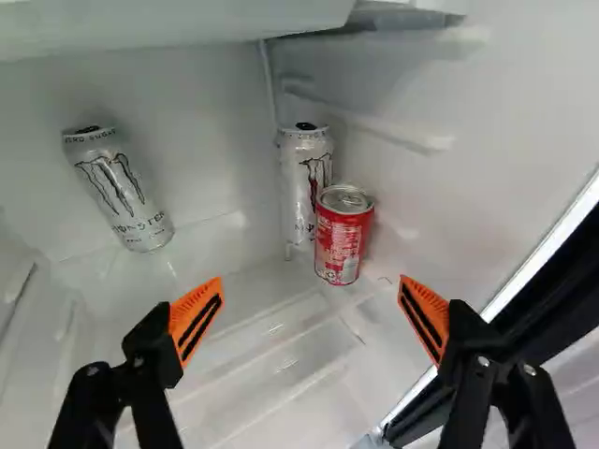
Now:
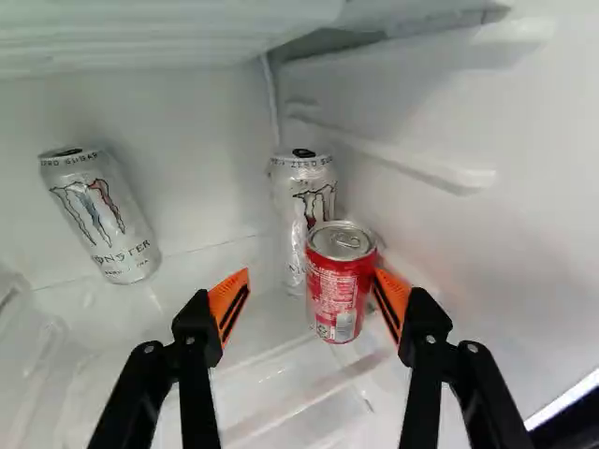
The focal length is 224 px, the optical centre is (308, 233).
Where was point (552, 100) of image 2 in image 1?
[486, 85]
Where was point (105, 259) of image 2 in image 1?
[127, 228]
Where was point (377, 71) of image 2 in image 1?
[366, 56]
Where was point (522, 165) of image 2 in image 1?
[468, 131]
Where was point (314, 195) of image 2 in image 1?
[317, 162]
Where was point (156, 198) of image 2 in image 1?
[165, 172]
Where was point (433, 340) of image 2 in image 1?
on the gripper
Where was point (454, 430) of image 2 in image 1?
hidden
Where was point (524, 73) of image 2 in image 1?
[470, 66]
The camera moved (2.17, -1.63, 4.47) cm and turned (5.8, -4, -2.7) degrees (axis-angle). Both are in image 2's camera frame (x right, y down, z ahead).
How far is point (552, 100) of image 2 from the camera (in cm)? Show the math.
Match in image 1: (486, 85)
Lens distortion: too large to triangulate
Depth: about 8.3 cm
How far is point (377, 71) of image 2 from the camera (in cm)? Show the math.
Match in image 1: (366, 56)
Lens distortion: small
Without the rotation = (366, 56) rotated by (-5.8, 4, 2.7) degrees = (386, 90)
Shift in y = 90 - 71 = 19 px
Pixels from centre = 90 - 233 = -143 px
Depth = (focal length * move down - pixels from centre * move ahead) / shift = (224 * (-1.63) - (-143) * 4.47) / 19 = (-365.12 - (-639.21)) / 19 = 274.09 / 19 = 14.4 cm
